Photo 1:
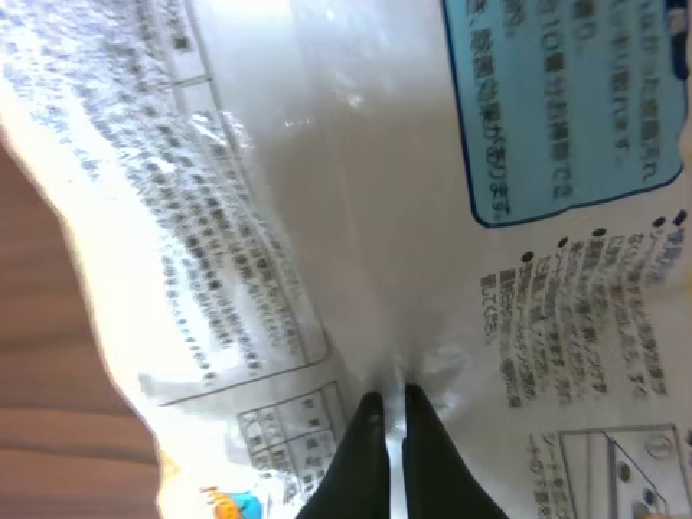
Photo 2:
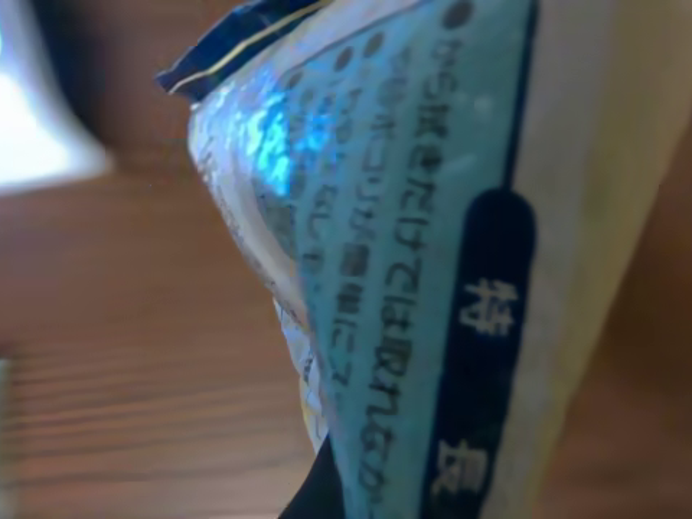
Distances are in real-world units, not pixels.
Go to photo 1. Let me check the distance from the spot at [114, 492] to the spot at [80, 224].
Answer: 80 millimetres
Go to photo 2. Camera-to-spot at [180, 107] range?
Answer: 255 millimetres
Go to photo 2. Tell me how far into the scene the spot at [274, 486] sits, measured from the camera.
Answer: 226 millimetres
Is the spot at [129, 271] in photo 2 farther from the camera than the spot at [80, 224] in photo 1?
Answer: yes
